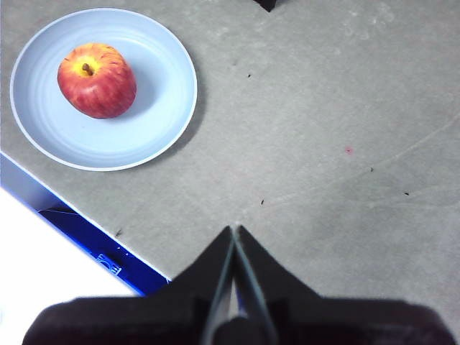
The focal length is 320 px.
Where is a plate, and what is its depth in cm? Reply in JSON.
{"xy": [155, 108], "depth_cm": 38.8}
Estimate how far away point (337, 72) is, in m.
0.438
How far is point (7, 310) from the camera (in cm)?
31.0
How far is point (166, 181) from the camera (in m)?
0.370
